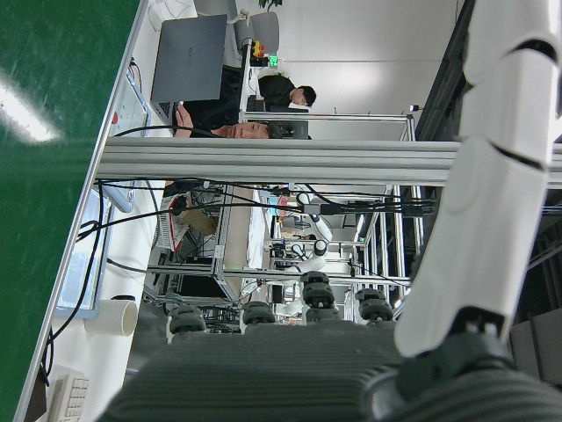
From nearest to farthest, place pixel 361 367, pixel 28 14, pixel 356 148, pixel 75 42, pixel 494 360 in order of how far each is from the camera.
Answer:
pixel 494 360
pixel 361 367
pixel 28 14
pixel 75 42
pixel 356 148

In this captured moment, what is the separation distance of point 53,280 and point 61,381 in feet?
1.906

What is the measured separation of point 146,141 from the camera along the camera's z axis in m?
0.626

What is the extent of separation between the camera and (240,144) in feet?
2.020

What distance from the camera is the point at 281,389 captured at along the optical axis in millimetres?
90

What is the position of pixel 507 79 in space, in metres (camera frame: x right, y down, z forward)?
(0.049, -0.029, 0.089)

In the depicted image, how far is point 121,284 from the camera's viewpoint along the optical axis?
109.3 centimetres

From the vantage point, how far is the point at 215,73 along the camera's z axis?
1.263m

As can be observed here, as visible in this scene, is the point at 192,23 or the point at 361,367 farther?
the point at 192,23

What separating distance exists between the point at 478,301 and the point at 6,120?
0.360 meters

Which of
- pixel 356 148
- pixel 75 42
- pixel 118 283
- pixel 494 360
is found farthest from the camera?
pixel 118 283

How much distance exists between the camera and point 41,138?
0.363 metres

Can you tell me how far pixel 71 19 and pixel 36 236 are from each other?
21.2cm

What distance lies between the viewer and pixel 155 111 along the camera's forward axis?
1.299 meters

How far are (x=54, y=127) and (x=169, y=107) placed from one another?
105.9 cm

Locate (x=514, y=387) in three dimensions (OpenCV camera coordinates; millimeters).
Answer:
(41, 30, 71)

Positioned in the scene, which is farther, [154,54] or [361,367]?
[154,54]

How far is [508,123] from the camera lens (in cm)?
8.5

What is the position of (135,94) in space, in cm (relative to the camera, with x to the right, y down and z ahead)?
(-35.6, -29.0, 99.0)

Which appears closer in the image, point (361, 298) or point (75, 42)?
point (361, 298)

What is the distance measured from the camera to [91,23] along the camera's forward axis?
433 mm

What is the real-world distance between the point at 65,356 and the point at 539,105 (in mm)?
982

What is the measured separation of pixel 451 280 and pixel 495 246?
0.035 feet
